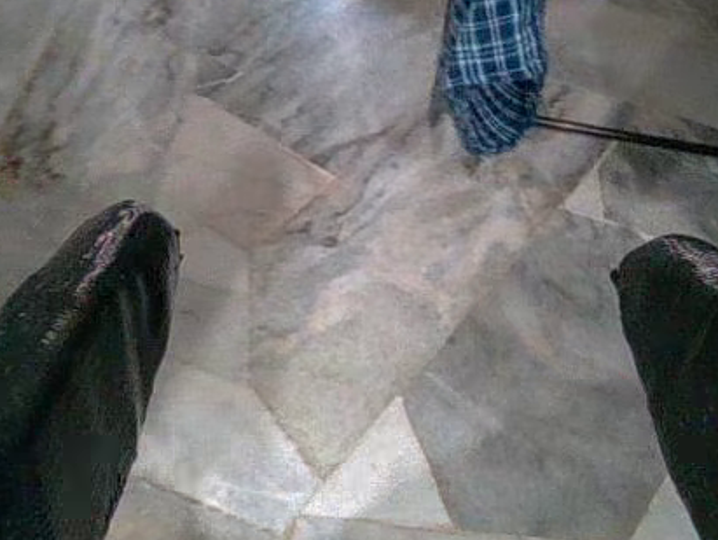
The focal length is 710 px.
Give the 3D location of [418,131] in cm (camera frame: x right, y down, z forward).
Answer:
(9.6, -22.4, 114.9)

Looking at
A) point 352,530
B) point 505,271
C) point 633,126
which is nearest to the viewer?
point 352,530

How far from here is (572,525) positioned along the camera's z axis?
31.27 inches

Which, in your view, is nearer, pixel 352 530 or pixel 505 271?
pixel 352 530

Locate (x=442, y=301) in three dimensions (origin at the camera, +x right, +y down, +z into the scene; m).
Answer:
(0.111, 0.041, 0.954)

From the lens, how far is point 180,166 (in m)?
1.10

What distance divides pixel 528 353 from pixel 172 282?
2.806 ft

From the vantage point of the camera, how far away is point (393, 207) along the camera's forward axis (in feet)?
3.45

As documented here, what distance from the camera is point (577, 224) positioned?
3.396ft

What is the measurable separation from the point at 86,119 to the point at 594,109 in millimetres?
849

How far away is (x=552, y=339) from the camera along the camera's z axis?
0.92 metres

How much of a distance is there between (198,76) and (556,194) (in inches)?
25.35

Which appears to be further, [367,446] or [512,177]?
[512,177]

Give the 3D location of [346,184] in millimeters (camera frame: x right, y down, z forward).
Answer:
(-19, -130, 1077)

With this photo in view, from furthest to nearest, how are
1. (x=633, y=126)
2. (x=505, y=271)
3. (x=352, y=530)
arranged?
(x=633, y=126)
(x=505, y=271)
(x=352, y=530)

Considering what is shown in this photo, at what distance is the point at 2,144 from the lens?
3.669ft

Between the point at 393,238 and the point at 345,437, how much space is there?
302 millimetres

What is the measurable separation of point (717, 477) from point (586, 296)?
3.011ft

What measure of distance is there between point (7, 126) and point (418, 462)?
850 mm

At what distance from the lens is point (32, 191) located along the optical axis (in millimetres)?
1059

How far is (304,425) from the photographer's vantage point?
0.85 meters

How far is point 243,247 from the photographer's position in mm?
1002

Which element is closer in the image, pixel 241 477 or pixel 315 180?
pixel 241 477
